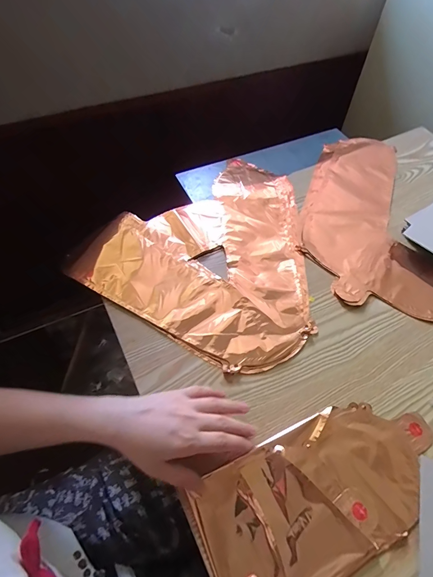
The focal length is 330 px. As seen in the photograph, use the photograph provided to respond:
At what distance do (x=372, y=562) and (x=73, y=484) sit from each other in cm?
38.5

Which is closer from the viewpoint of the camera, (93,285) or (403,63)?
(93,285)

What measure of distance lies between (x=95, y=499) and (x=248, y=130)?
3.376 ft

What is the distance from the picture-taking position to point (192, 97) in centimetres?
90.3

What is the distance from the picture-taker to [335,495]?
343mm

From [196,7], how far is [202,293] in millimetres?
714

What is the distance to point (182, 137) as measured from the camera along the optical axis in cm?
96.1

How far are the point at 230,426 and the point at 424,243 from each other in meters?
0.435

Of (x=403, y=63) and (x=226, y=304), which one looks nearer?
(x=226, y=304)

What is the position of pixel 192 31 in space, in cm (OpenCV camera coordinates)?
(-5.9, -63.5, 81.3)

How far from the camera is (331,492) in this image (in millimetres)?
344

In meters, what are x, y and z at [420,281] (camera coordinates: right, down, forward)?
(0.322, -0.011, 0.504)

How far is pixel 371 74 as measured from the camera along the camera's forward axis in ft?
3.106

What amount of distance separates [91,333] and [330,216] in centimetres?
74.1

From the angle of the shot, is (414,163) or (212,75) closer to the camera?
(414,163)

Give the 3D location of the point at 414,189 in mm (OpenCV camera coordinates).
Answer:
(385, -192, 622)

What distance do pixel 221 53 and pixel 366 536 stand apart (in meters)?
1.087

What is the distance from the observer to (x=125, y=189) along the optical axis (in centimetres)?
94.3

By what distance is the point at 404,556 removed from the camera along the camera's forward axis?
319 millimetres

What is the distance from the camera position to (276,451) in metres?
0.362

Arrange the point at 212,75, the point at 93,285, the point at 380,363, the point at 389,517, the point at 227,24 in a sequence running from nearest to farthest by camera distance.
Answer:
1. the point at 389,517
2. the point at 380,363
3. the point at 93,285
4. the point at 227,24
5. the point at 212,75

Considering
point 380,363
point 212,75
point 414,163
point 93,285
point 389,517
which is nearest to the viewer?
point 389,517

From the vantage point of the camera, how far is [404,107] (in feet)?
3.250
